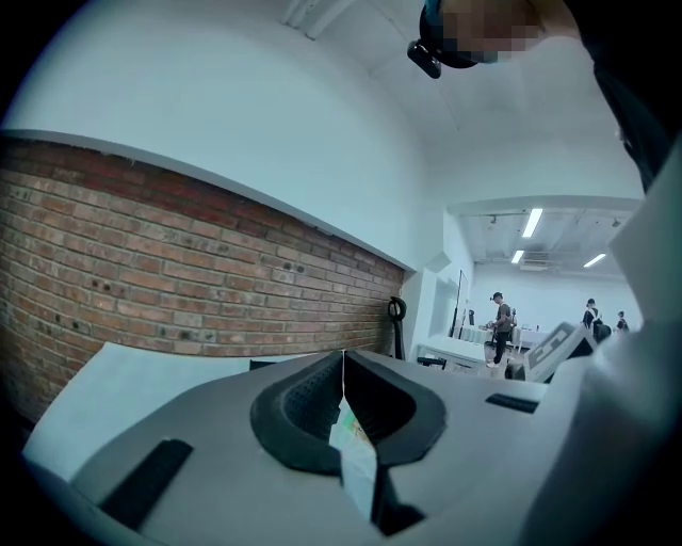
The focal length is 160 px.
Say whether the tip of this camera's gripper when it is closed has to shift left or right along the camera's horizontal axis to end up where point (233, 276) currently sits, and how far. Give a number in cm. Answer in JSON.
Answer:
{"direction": "left", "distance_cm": 43.9}

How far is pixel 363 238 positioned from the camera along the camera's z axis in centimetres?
87.3

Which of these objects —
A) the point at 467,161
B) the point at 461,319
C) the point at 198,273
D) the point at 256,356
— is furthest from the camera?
the point at 461,319

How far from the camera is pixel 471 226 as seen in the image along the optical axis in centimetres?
311.0

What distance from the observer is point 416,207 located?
1.327 m

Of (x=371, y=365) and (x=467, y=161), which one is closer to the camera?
(x=371, y=365)

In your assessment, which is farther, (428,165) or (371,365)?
(428,165)

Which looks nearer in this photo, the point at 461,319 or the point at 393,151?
the point at 393,151

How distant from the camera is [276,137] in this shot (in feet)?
1.663

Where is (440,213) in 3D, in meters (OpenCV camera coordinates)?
(0.943, -0.562, 1.343)

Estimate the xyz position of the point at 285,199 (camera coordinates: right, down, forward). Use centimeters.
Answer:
(-21.6, -27.9, 56.7)

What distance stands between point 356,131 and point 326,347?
1.324 m

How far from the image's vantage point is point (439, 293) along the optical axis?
1984 mm

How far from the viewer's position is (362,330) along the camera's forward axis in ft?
3.674

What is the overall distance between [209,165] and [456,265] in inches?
134.37

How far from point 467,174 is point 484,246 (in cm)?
393.4

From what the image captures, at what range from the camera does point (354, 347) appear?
3.503 feet

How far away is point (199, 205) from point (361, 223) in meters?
0.755

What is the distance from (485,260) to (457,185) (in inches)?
196.12

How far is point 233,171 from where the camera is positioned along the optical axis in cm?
43.0

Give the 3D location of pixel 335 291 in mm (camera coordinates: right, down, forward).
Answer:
(-38, 111, 931)

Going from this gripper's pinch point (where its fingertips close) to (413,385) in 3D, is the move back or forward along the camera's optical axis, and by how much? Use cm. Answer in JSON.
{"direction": "back", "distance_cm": 4.6}

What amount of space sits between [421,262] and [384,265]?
402 millimetres

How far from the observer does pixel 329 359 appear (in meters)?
0.098

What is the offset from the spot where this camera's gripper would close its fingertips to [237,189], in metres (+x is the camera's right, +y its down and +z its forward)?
(-0.391, -0.360, 0.381)

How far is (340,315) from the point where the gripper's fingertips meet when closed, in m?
0.883

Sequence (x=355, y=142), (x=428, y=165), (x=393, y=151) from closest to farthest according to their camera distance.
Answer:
(x=355, y=142) → (x=393, y=151) → (x=428, y=165)
